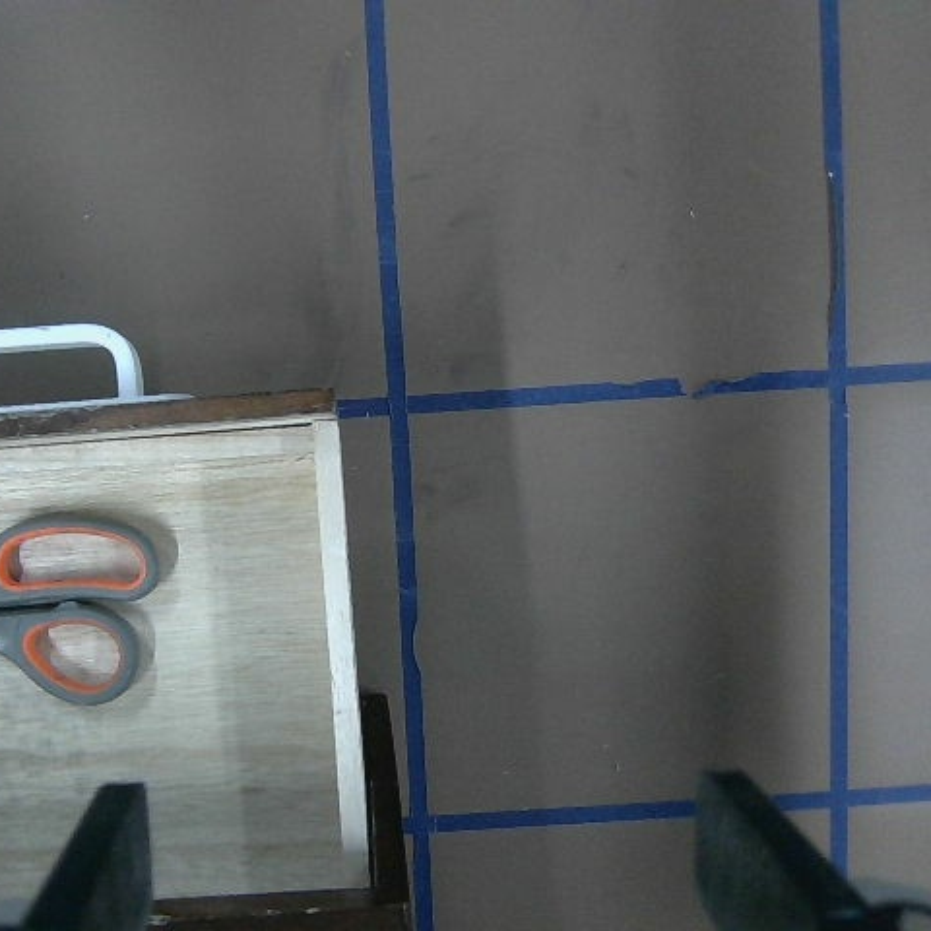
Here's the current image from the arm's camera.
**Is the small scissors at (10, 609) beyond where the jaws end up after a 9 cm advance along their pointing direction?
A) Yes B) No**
A

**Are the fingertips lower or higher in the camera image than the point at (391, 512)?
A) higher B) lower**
B

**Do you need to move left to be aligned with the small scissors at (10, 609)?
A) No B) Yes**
B

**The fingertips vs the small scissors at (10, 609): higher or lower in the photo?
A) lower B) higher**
A

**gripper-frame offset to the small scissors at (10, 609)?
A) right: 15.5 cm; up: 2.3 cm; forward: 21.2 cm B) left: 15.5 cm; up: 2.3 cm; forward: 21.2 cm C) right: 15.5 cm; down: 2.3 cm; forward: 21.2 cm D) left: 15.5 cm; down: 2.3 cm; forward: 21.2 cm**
D

